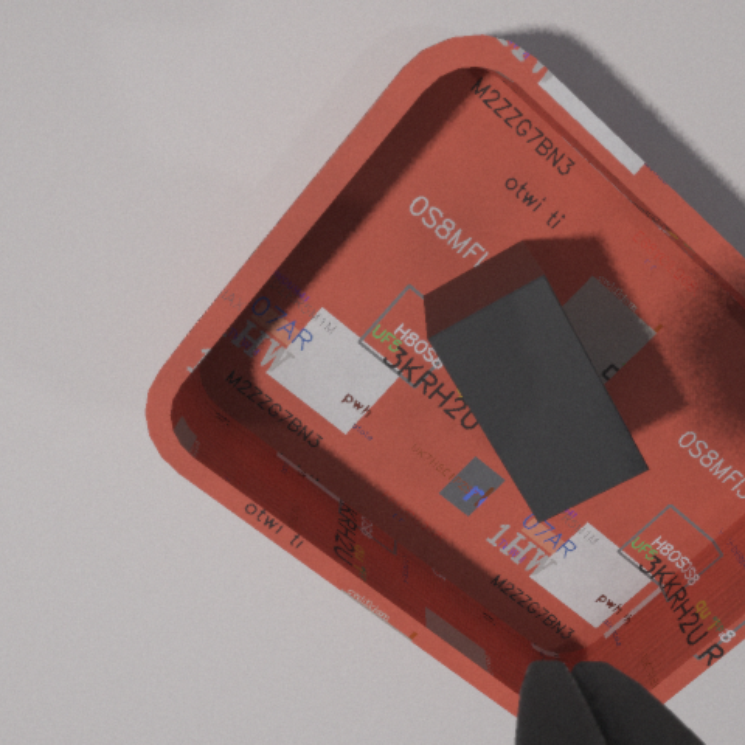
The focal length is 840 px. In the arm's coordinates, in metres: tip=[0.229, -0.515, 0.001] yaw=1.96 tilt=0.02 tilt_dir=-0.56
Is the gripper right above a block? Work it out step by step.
Block: at (530, 382)
Where the gripper would land: (493, 412)
Offset right in the image: about 0.008 m
Offset up in the image: about 0.007 m
Image right, in the arm's axes = (cos(yaw), sin(yaw)) = (cos(1.96), sin(1.96)) = (-0.379, 0.925)
Image up, in the arm's axes = (-sin(yaw), cos(yaw)) = (-0.925, -0.379)
Move = offset right * image right + offset up * image up = 0.008 * (-0.379, 0.925) + 0.007 * (-0.925, -0.379) = (-0.010, 0.005) m
Goal = tip + move = (0.229, -0.515) + (-0.010, 0.005) = (0.219, -0.510) m
Length of the move = sqrt((-0.010)^2 + 0.005^2) = 0.011 m
Lined up (within 0.02 m)? 0.011 < 0.02, so yes
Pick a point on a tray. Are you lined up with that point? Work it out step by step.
Tray: at (408, 460)
Where the gripper would land: (493, 412)
Offset right in the image: about -0.019 m
Offset up in the image: about -0.033 m
Image right, in the arm's axes = (cos(yaw), sin(yaw)) = (cos(1.96), sin(1.96)) = (-0.379, 0.925)
Image up, in the arm's axes = (-sin(yaw), cos(yaw)) = (-0.925, -0.379)
Move = offset right * image right + offset up * image up = -0.019 * (-0.379, 0.925) + (-0.033) * (-0.925, -0.379) = (0.038, -0.005) m
Goal = tip + move = (0.229, -0.515) + (0.038, -0.005) = (0.267, -0.520) m
Length of the move = sqrt(0.038^2 + (-0.005)^2) = 0.038 m
Lined up (within 0.02 m)? 0.038 >= 0.02, so no
